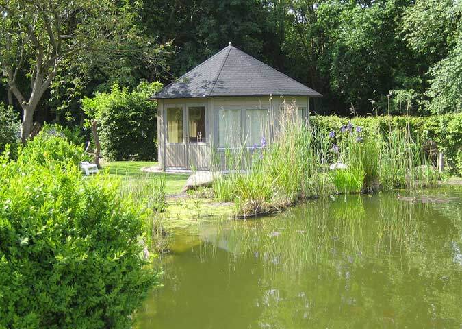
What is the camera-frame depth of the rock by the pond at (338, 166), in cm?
1028.9
